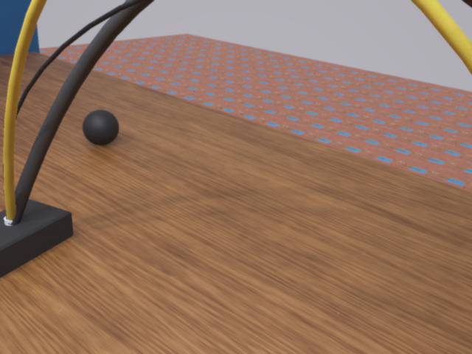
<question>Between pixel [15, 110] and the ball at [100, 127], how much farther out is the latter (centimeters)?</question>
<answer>~33.4 cm</answer>
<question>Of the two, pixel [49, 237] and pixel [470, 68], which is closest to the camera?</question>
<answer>pixel [470, 68]</answer>
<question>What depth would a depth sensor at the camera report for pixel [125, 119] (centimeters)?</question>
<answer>~91.5 cm</answer>
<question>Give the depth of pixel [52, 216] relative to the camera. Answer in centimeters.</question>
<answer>~52.5 cm</answer>
